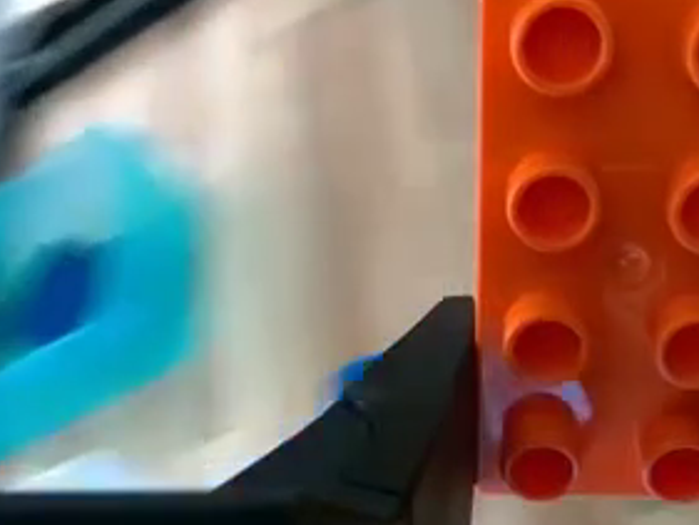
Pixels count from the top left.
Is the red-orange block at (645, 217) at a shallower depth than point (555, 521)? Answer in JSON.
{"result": true}

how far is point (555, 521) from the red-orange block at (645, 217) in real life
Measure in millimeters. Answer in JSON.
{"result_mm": 231}

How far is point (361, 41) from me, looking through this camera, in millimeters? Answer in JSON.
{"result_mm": 455}

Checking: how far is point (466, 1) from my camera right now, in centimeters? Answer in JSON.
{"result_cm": 41.7}

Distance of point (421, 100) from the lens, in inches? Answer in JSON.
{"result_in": 16.0}

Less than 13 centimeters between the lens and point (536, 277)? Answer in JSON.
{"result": true}

